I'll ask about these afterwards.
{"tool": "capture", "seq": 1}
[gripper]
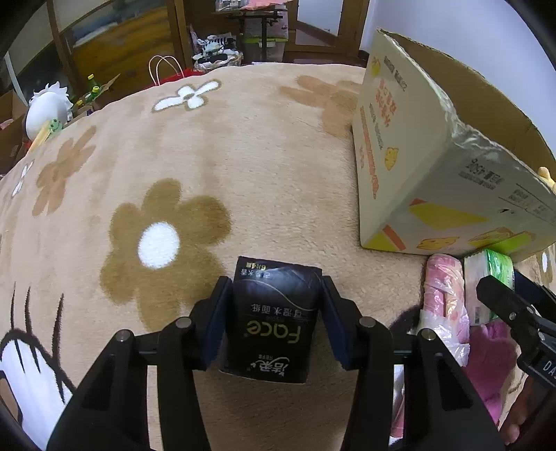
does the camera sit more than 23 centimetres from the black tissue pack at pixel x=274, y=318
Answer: No
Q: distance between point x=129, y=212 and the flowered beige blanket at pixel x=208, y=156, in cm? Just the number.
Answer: 8
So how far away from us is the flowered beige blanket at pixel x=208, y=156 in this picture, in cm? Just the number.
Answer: 17
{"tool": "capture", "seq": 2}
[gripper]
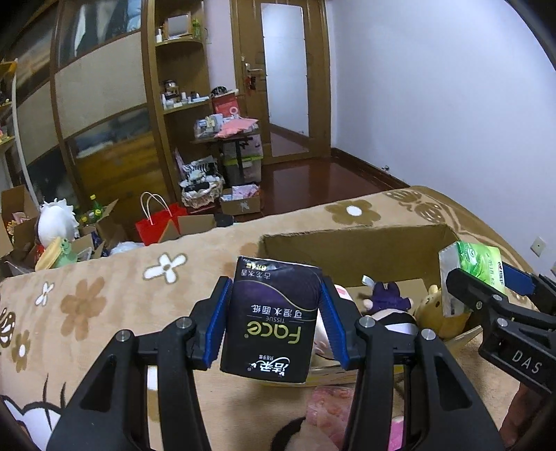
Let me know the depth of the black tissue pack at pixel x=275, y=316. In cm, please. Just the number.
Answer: 10
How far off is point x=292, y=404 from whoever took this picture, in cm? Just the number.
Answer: 17
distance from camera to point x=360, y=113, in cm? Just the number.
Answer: 159
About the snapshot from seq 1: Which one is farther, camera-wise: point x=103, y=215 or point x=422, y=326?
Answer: point x=103, y=215
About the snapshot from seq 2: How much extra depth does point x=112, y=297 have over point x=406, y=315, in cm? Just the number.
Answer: 10
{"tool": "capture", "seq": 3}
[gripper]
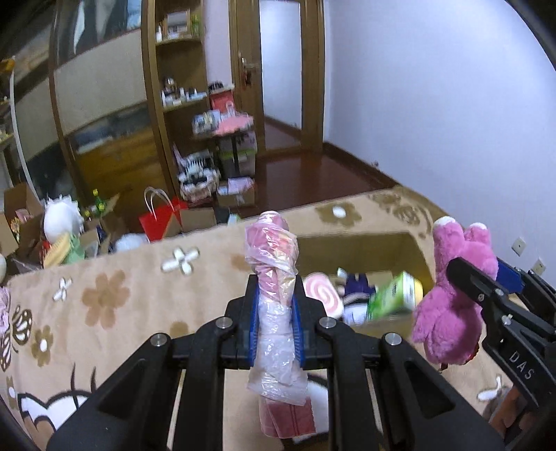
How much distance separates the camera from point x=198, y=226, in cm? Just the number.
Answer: 91
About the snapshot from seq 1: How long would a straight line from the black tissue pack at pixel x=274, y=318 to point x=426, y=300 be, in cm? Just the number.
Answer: 10
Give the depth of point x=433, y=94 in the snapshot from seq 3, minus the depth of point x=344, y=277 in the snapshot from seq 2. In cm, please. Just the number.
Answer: 60
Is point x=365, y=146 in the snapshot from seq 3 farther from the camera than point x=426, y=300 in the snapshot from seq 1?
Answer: Yes
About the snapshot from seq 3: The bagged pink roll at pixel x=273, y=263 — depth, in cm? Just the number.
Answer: 11
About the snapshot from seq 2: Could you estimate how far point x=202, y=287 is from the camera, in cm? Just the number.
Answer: 32
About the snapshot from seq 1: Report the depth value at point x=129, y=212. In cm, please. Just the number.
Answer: 15
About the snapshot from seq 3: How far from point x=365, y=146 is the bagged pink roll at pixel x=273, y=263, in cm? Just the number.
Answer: 190
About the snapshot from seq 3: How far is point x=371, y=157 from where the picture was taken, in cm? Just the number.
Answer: 164
